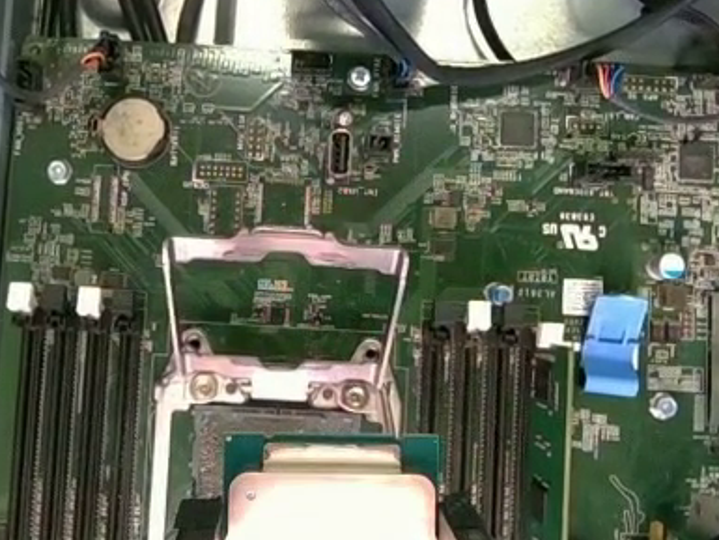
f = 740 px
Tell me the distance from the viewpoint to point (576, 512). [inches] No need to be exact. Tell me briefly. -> The distance from the camera to point (576, 512) is 10 in.
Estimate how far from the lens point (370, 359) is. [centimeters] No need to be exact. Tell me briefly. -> Seen from the camera, point (370, 359) lies at a depth of 23 cm.
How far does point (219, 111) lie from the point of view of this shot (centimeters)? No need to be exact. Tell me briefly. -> Point (219, 111) appears at a camera distance of 23 cm.
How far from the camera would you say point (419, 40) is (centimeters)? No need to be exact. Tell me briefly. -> The range from the camera to point (419, 40) is 25 cm.
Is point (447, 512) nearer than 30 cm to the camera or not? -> yes
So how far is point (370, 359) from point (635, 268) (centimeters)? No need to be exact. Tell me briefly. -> The segment joining point (370, 359) and point (635, 268) has a length of 9 cm.
